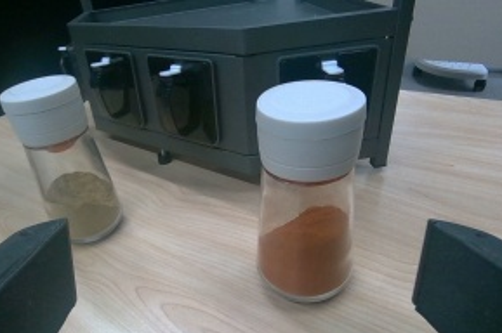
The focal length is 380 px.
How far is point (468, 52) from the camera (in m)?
1.373
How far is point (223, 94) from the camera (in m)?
0.345
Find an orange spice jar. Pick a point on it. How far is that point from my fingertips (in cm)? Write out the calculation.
Where the fingertips would meet: pixel (239, 231), depth ≈ 11.2 cm
Orange spice jar: pixel (311, 111), depth ≈ 19.6 cm
Ahead = object depth - fingertip depth = 19.6 - 11.2 = 8.4 cm
Right of the fingertips ≈ 4.4 cm
Down from the fingertips ≈ -5.7 cm
Total distance = sqrt(ahead^2 + right^2 + down^2) = sqrt(8.4^2 + 4.4^2 + (-5.7)^2) = 11.1 cm
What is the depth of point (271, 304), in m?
0.271
